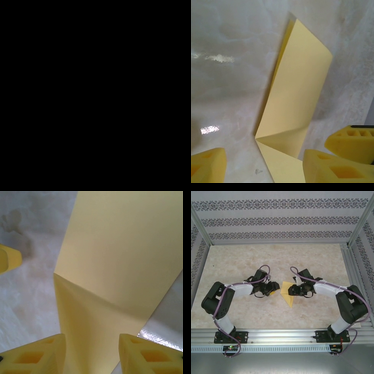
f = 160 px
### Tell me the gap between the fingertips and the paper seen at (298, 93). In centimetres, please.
8.7

